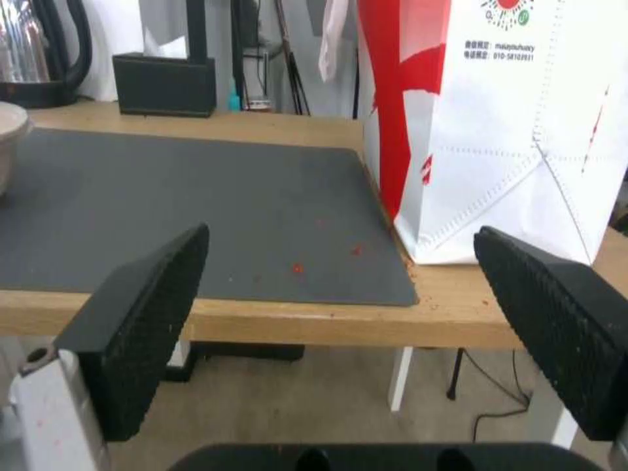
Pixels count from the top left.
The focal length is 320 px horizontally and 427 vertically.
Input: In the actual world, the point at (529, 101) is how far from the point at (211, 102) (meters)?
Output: 0.701
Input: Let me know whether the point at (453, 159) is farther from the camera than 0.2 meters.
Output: Yes.
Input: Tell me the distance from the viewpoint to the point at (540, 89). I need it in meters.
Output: 0.271
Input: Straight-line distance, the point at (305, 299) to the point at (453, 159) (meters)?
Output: 0.168
